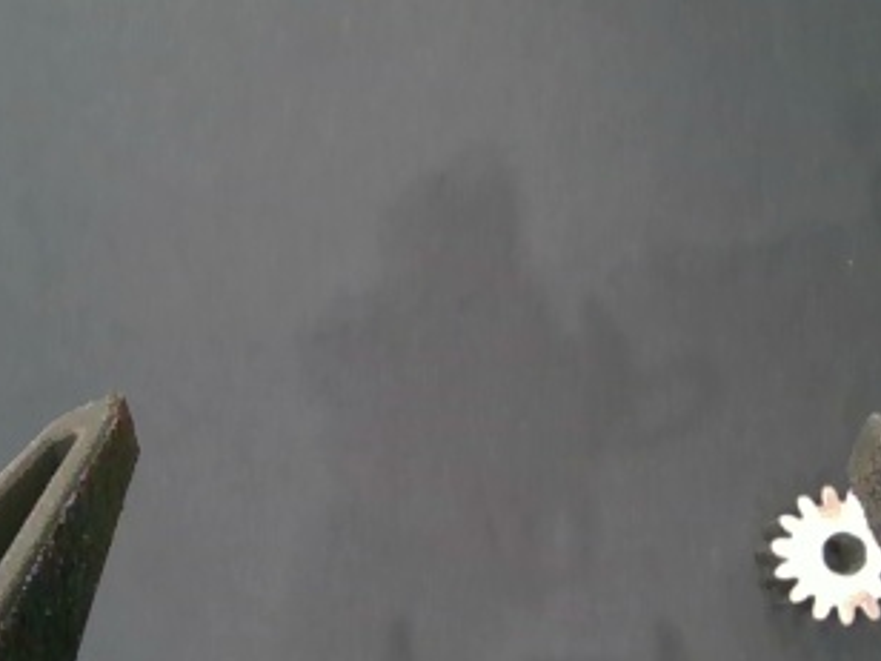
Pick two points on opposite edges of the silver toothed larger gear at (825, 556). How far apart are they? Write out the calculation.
Actual size ≈ 4.8 cm
Endpoints: (800, 500), (854, 620)
Size in the image = √((854 − 800)² + (620 − 500)²) = 132 px
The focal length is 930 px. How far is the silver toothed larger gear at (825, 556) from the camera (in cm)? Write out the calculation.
Distance from the camera = focal length × actual size / size in the image = 930 × 4.8 / 132 = 33.8 cm
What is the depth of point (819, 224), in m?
0.39
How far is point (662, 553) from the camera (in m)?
0.38
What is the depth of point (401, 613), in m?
0.39
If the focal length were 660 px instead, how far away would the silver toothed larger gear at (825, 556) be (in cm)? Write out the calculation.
Distance from the camera = focal length × actual size / size in the image = 660 × 4.8 / 132 = 24.0 cm
